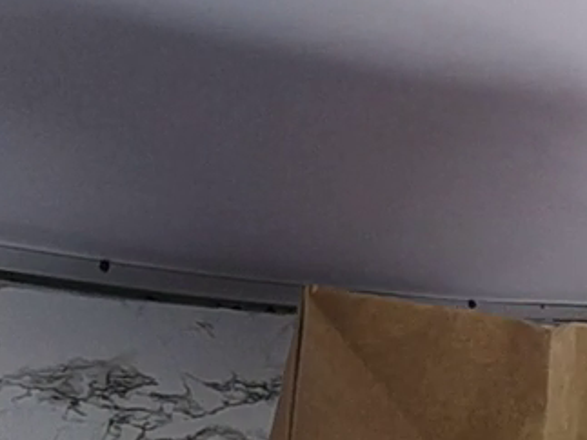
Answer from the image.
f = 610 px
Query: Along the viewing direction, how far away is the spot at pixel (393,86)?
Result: 14.0 in, roughly.
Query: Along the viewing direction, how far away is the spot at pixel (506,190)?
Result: 18.8 in, roughly.
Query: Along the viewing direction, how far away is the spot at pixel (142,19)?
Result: 11.4 in, roughly.
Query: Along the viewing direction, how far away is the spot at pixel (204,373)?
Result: 18.8 in, roughly.
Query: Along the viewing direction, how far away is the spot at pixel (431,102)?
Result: 14.7 in, roughly.
